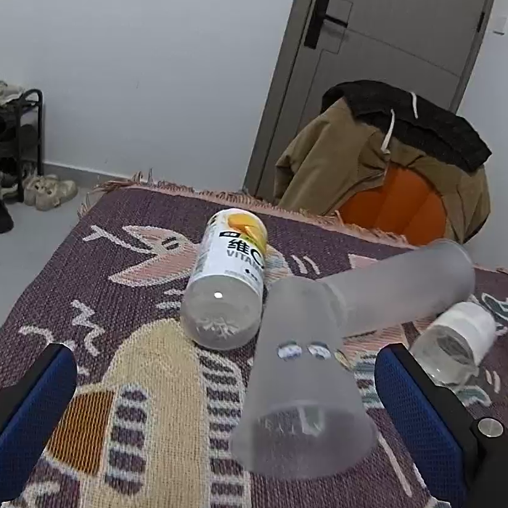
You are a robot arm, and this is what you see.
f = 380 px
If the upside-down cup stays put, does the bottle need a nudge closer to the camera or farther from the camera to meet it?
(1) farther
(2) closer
2

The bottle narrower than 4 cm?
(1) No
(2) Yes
1

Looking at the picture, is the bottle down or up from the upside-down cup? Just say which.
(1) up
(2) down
1

